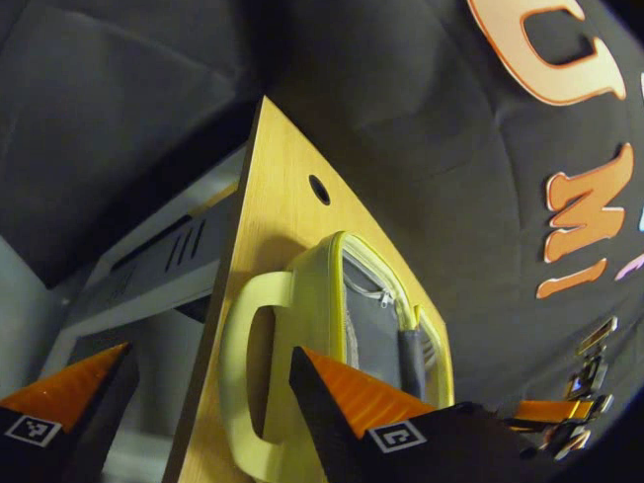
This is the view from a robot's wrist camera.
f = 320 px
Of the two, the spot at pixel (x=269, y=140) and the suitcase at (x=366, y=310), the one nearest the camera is the suitcase at (x=366, y=310).
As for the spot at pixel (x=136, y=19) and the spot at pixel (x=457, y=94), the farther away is the spot at pixel (x=457, y=94).
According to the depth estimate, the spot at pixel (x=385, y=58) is 39.8 centimeters from the camera.
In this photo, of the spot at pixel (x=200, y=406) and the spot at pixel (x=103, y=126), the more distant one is the spot at pixel (x=103, y=126).
